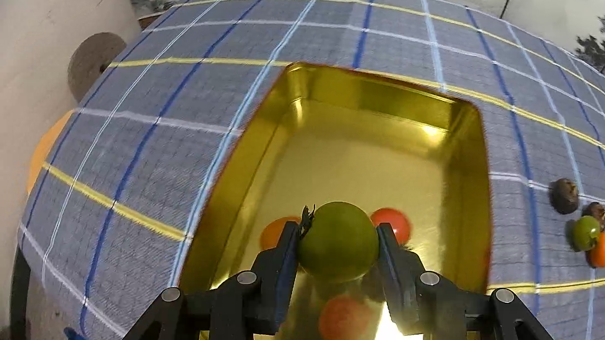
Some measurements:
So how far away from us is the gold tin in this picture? Approx. 17.7 centimeters
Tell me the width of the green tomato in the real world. Approx. 3.2 centimeters
